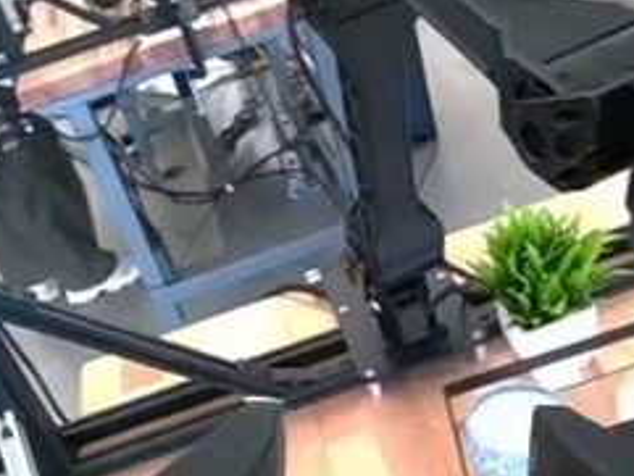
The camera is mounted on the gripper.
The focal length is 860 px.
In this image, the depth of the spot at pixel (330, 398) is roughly 81.3 centimetres.
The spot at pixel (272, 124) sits 282.2 centimetres from the camera.
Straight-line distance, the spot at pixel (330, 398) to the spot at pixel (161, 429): 16.5 centimetres.
